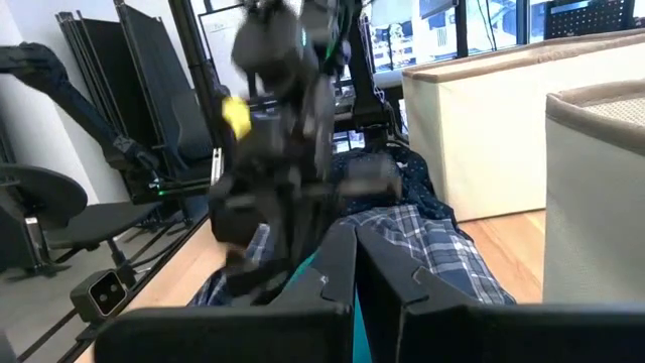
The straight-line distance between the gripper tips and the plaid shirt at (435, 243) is 0.174m.
